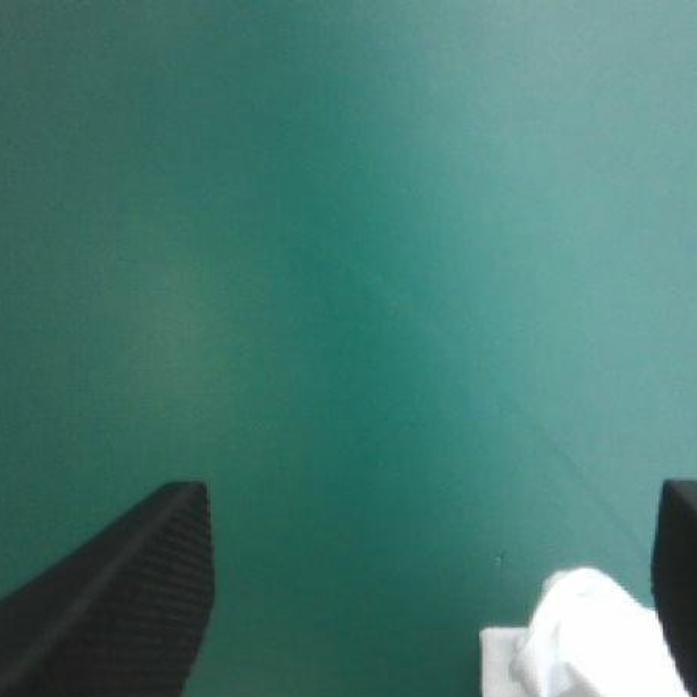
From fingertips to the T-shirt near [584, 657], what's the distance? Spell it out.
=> four inches
